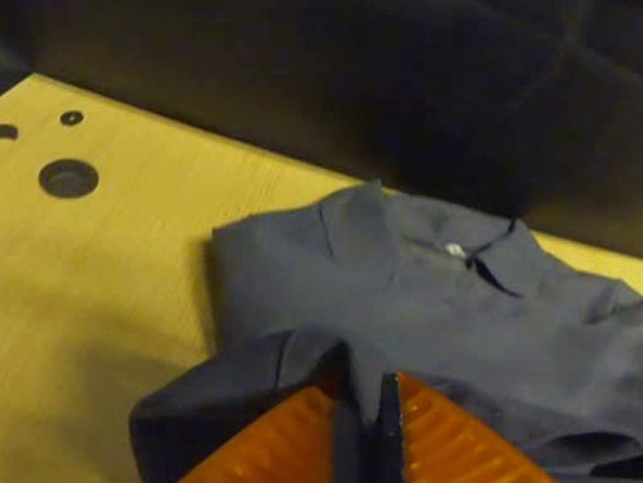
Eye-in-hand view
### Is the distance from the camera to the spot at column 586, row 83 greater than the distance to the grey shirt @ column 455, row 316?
Nope

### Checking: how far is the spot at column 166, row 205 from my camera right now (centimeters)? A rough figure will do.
46 cm

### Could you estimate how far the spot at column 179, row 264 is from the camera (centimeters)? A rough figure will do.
42 cm

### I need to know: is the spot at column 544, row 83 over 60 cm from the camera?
Nope

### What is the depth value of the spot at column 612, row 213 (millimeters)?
487 mm

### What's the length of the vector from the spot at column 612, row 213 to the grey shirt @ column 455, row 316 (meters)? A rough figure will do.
0.23 m

